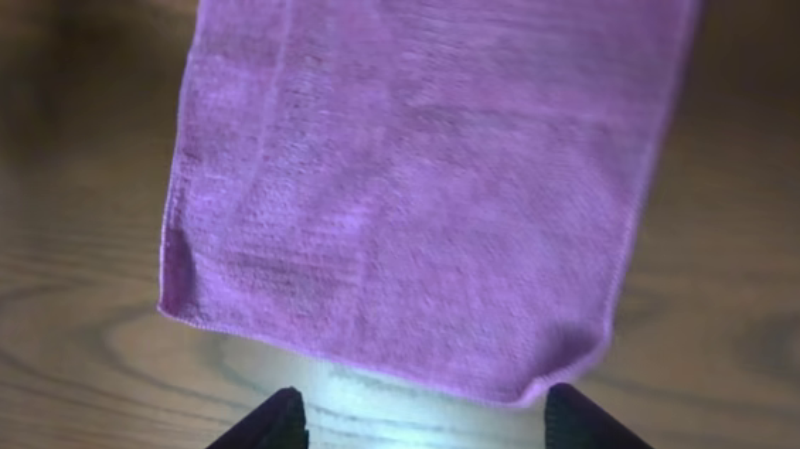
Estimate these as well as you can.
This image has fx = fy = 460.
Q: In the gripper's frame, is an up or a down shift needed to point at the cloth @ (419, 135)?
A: up
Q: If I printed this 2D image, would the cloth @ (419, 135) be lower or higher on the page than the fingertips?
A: higher
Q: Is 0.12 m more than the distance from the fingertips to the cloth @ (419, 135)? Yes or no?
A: no
